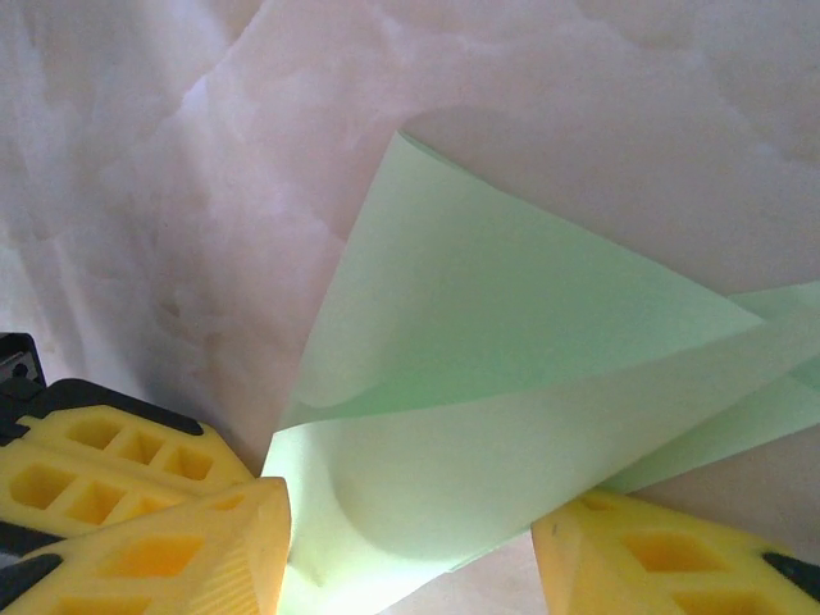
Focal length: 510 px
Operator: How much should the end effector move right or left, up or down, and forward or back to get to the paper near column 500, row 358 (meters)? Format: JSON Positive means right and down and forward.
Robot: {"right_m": 0.015, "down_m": -0.027, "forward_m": 0.007}
